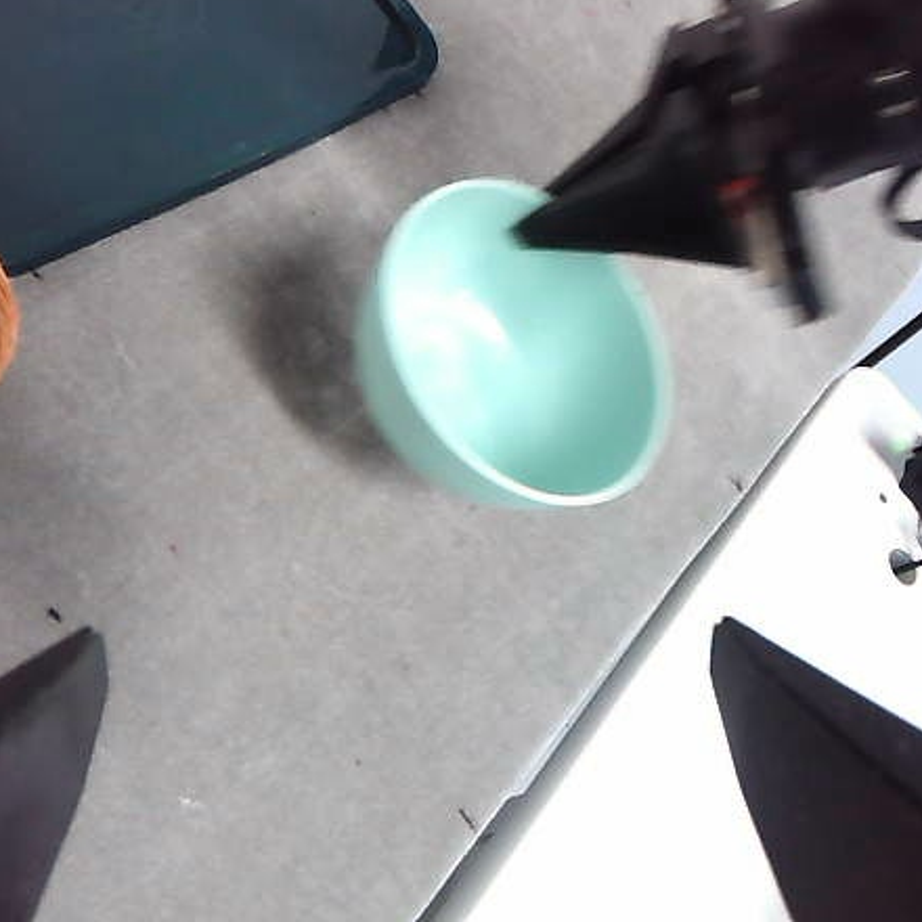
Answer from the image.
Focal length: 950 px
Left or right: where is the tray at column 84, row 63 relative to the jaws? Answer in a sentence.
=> Measured against the claw, the tray at column 84, row 63 lies left.
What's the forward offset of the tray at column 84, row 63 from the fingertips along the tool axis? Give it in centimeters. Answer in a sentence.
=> Depth-wise, along the approach, the tray at column 84, row 63 lies in front of the fingers by 30.1 cm.
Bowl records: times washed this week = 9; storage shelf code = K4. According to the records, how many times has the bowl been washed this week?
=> The bowl has been washed 9 times this week.
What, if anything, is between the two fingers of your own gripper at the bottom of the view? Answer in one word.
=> Nothing
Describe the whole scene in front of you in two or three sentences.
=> A mint-green bowl is tilted above a grey surface, with another black gripper at its rim. A dark blue-green tray-like object is at the upper left, with part of something orange at the left edge. A white surface fills the lower right, and the dark fingers of my own gripper show at the bottom corners.
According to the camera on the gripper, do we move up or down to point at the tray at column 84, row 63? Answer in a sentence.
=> For the fingers to point right at the tray at column 84, row 63, the wrist-cam view says move up.
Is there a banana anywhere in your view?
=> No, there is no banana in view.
